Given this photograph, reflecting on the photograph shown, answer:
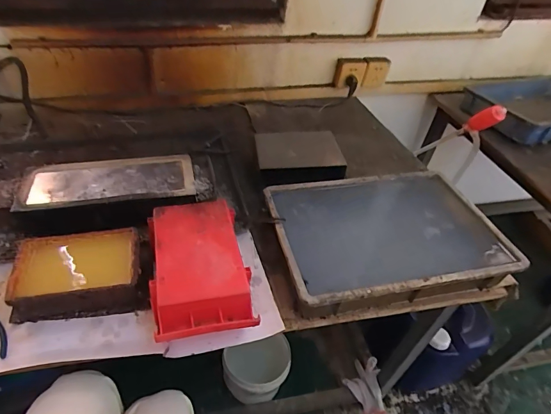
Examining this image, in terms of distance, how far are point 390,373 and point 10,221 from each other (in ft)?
3.58

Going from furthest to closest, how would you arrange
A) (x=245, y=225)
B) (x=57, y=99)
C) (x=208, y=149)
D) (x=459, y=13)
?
1. (x=459, y=13)
2. (x=57, y=99)
3. (x=208, y=149)
4. (x=245, y=225)

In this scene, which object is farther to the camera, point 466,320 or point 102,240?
point 466,320

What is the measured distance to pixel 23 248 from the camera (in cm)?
61.1

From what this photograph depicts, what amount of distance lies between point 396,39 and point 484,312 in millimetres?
897

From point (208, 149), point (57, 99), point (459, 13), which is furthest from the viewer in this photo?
point (459, 13)

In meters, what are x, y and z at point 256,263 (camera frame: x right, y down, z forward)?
(-0.038, 0.110, 0.717)

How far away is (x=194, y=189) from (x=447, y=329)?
918 mm

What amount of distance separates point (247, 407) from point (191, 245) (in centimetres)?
79.7

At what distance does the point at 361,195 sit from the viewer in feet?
2.66

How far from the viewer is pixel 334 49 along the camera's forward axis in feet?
3.85

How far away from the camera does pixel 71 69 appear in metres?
1.03

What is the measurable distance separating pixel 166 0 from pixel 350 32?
57.9cm

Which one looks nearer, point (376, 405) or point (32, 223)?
point (32, 223)

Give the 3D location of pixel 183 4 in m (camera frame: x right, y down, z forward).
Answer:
(-0.252, -0.549, 0.977)

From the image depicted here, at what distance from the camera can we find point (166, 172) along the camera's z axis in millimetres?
763

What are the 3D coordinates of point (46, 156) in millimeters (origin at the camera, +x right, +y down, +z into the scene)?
(-595, -131, 902)

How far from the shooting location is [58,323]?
58.2 centimetres

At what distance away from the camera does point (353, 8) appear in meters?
1.14

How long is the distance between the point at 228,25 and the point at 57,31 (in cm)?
46.4

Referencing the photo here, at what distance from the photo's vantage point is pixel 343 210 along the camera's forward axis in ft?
2.60

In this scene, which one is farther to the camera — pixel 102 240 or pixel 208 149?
pixel 208 149

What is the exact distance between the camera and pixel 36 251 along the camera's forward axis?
0.62 metres
